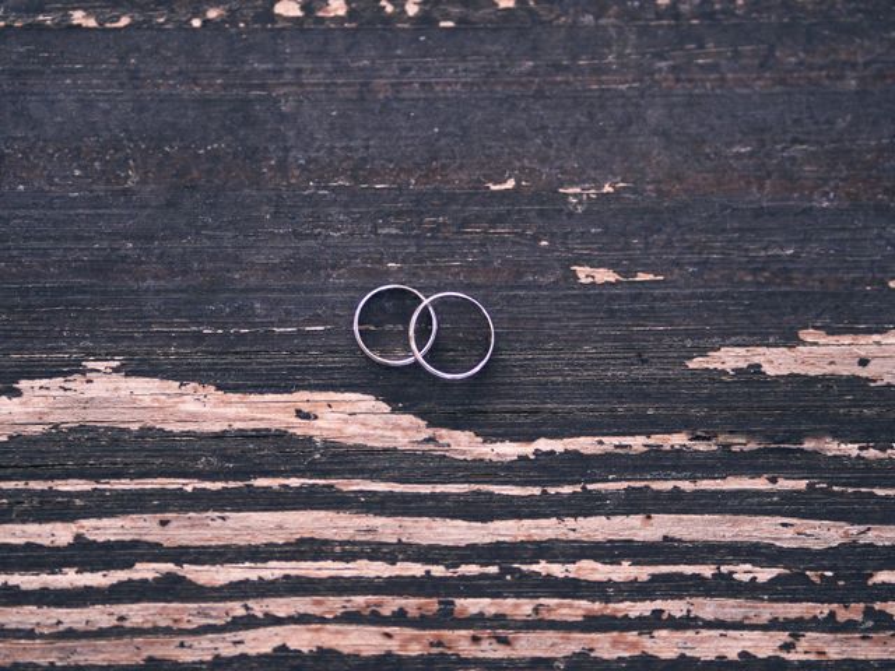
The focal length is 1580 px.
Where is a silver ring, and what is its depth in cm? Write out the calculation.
Location: (424, 350)
Edges: (430, 297), (464, 378)
Size in pixels = √((464 − 430)² + (378 − 297)²) = 88 px
Physical size ≈ 2.1 cm
Distance from the camera = focal length × physical size / size in pixels = 1580 × 2.1 / 88 = 37.7 cm
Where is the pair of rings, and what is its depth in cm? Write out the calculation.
Location: (413, 332)
Edges: (354, 315), (492, 348)
Size in pixels = √((492 − 354)² + (348 − 315)²) = 142 px
Physical size ≈ 3.4 cm
Distance from the camera = focal length × physical size / size in pixels = 1580 × 3.4 / 142 = 37.8 cm
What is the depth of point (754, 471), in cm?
38.0
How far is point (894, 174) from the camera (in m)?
0.393
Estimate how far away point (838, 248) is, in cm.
39.0
